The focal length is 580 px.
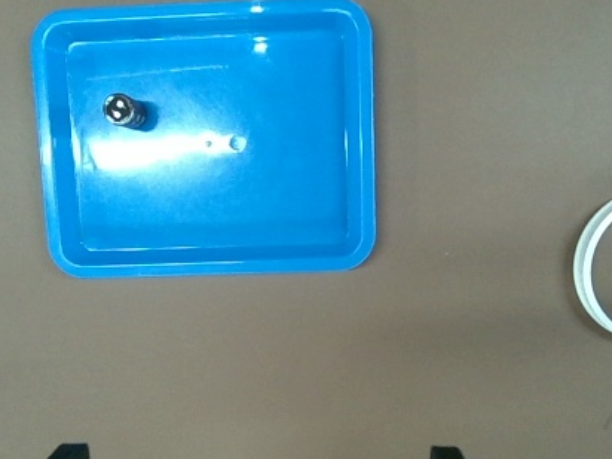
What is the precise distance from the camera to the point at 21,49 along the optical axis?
592 mm

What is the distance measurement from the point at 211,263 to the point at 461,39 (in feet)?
1.109

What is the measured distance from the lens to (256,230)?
0.606 metres

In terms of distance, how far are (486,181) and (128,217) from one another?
0.375 m

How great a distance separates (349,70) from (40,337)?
0.433 metres

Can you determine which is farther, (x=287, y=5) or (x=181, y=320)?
(x=181, y=320)

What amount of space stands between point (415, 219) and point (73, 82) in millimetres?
379

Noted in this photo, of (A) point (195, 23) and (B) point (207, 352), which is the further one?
(B) point (207, 352)

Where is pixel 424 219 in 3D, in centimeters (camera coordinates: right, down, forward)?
(12.3, -1.0, 60.5)

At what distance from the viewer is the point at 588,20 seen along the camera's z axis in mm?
588

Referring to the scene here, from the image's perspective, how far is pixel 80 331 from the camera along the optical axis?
2.017 feet

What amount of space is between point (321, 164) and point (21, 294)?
1.155 feet

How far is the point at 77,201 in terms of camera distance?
1.976ft

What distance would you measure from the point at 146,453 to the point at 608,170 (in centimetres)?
58.1

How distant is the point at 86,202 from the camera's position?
1.979ft

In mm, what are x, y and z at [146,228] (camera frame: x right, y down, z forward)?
(-169, -1, 606)

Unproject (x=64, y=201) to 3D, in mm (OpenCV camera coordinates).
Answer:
(-249, -29, 589)

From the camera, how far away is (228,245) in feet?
1.991

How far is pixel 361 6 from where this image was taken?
23.16 inches

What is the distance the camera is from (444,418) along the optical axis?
0.622m
